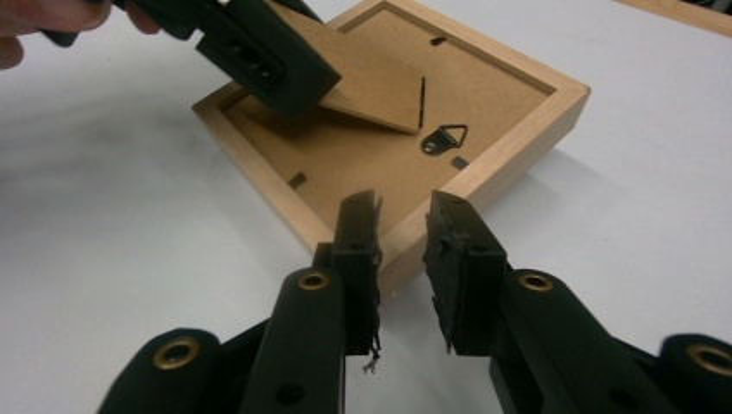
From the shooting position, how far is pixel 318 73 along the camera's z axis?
0.380 feet

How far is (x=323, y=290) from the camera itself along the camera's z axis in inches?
2.66

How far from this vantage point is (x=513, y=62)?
15.7 centimetres

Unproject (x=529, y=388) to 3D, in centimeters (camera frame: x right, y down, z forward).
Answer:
(2.9, 3.2, 6.5)

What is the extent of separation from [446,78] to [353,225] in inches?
4.21

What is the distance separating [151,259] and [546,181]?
17.9cm

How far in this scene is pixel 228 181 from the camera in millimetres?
179

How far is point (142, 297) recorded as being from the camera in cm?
14.3

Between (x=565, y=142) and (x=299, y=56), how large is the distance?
5.92 inches

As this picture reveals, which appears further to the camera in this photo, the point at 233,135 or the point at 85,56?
the point at 85,56

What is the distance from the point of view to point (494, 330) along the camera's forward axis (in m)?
0.075

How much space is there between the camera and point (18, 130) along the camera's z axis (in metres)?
0.203

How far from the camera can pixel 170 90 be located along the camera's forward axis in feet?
0.739

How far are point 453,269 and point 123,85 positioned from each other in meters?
0.243

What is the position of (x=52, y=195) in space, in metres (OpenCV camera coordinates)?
(-0.146, -0.005, 0.174)

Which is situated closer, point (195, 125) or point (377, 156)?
point (377, 156)

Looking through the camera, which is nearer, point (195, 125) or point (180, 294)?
point (180, 294)
